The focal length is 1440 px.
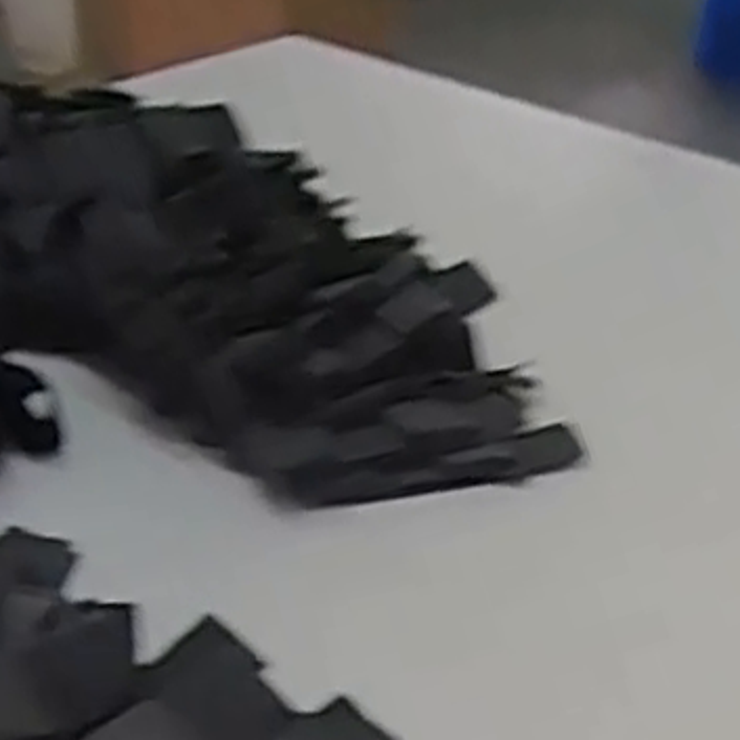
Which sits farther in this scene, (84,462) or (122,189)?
(122,189)

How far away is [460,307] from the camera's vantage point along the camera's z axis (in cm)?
107.6

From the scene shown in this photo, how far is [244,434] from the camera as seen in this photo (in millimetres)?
1017

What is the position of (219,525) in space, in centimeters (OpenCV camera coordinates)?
(-10.1, 10.4, 95.5)

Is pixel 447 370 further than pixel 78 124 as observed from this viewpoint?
No

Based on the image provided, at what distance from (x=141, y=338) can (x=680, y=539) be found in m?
0.406

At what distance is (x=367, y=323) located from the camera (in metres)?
1.026

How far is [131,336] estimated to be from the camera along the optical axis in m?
1.050

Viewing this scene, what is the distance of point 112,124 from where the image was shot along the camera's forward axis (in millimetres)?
1205

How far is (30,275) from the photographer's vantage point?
1.143 meters

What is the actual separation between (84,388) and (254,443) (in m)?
0.193

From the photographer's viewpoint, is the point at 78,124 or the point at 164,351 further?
the point at 78,124

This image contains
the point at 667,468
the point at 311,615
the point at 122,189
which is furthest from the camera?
the point at 122,189

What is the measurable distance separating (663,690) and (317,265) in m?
0.395

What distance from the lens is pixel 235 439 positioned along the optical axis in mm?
1021

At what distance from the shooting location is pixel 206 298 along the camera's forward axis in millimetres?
1019

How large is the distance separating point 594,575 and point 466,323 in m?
0.224

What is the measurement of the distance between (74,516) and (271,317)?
7.85 inches

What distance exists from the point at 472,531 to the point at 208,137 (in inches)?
18.40

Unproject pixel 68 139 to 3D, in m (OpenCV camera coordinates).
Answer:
(-0.249, -0.189, 1.197)

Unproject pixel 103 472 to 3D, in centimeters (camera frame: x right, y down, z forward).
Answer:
(-18.8, 7.2, 100.7)

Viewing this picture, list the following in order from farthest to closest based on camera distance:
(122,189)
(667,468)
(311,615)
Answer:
(122,189), (667,468), (311,615)

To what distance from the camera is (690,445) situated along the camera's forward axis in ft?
3.376
